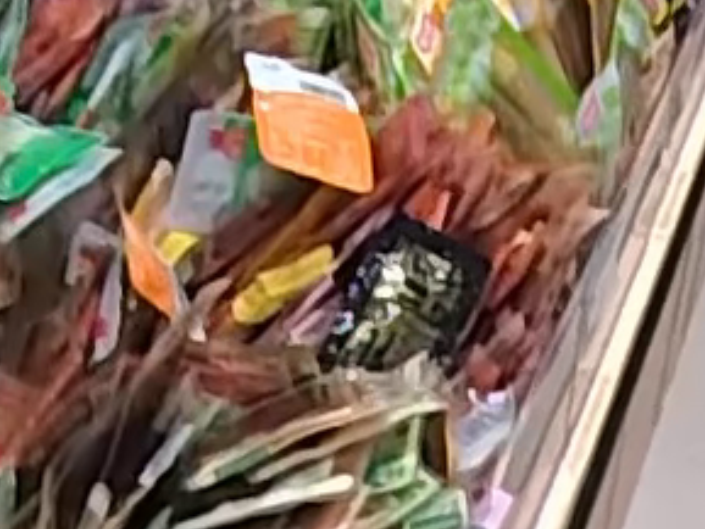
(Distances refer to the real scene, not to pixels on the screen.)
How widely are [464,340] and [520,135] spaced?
0.18 metres

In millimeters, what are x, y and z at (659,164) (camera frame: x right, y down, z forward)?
(321, -105, 1531)

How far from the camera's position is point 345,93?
93.2 centimetres

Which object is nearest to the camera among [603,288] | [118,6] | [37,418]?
[37,418]

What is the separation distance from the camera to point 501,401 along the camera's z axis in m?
0.78

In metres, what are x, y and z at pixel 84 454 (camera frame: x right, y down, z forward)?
(-0.123, 0.088, 0.679)

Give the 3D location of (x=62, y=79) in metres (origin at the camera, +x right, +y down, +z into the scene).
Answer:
(-0.159, -0.102, 0.817)

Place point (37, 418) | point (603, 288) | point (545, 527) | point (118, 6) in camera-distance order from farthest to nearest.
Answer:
point (603, 288)
point (545, 527)
point (118, 6)
point (37, 418)

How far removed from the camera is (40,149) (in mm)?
741

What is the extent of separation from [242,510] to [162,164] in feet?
0.96

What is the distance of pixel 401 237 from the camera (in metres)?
0.86

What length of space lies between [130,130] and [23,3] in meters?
0.09

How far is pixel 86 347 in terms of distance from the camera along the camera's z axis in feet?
2.34

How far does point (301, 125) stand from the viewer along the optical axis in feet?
2.81

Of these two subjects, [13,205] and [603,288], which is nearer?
[13,205]

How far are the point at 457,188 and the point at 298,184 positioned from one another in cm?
11.0

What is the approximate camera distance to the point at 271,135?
84.4 cm

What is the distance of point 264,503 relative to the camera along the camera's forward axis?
25.91 inches

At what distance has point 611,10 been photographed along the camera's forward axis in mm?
1171

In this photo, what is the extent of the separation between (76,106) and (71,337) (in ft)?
0.58

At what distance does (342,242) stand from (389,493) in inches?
8.60

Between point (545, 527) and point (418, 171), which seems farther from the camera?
point (545, 527)

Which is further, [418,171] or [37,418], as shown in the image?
[418,171]
